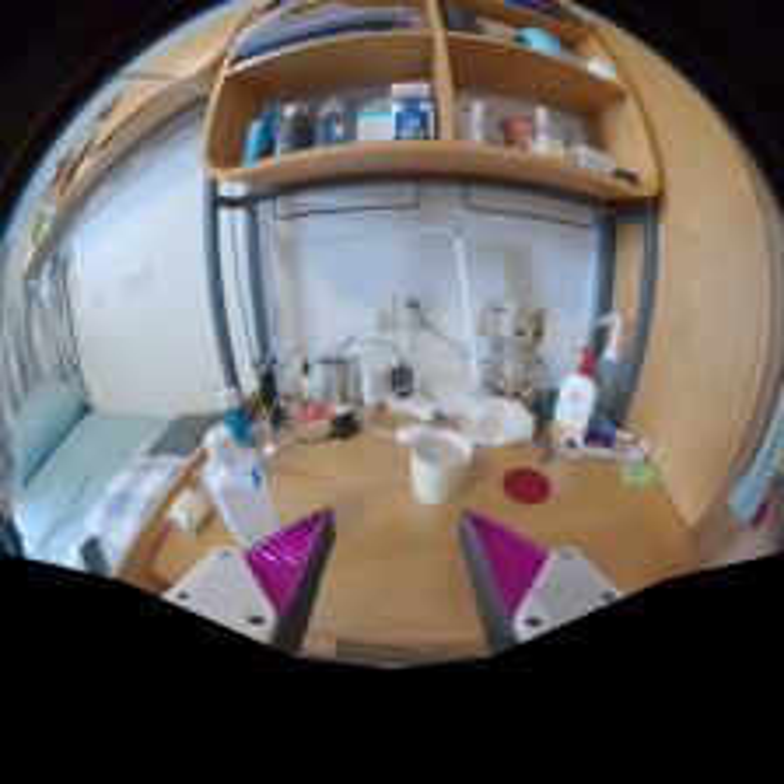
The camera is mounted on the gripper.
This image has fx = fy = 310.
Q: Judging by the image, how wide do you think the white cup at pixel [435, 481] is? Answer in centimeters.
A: 8 cm
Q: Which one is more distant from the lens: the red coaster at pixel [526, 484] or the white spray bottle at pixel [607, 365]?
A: the white spray bottle
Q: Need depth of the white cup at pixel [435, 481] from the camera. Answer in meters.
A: 0.40 m
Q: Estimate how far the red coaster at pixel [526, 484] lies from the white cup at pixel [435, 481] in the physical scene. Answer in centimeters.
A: 17 cm
